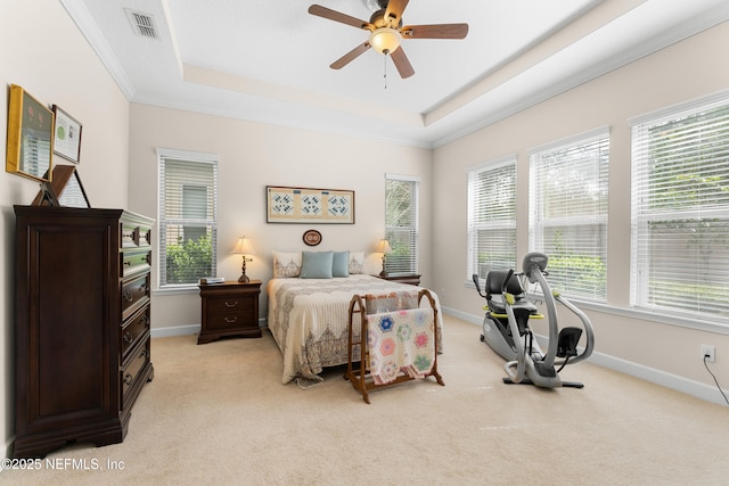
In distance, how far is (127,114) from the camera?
3848 millimetres

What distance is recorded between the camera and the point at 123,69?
10.9ft

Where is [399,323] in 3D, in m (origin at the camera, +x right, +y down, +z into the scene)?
(0.29, 0.67, 2.61)

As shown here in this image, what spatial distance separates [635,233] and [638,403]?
4.91 feet

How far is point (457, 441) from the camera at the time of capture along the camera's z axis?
6.34 ft

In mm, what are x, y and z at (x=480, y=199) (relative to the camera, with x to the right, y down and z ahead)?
(1794, -672, 4883)

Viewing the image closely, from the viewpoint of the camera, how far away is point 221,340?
393 cm

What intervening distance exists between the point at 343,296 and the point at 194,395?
1.44 m

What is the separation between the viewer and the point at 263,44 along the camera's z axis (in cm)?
322

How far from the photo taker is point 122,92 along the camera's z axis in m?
3.64

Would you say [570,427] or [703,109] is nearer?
[570,427]

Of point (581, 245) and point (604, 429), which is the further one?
point (581, 245)

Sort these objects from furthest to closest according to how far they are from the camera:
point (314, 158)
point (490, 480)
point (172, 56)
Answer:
point (314, 158) → point (172, 56) → point (490, 480)

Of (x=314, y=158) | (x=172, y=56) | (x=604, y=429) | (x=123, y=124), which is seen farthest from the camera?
(x=314, y=158)

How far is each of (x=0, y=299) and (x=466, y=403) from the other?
9.67 ft

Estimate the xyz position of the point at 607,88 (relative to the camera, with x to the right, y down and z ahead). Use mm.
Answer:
(2446, -1558, 3164)

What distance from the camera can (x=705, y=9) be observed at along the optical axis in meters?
2.42

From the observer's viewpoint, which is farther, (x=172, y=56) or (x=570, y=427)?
(x=172, y=56)

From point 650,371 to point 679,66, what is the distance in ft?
8.64

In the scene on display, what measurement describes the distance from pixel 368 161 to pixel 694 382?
180 inches

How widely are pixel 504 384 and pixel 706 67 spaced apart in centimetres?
303

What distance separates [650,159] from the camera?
2.87m

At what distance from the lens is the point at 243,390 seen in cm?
259
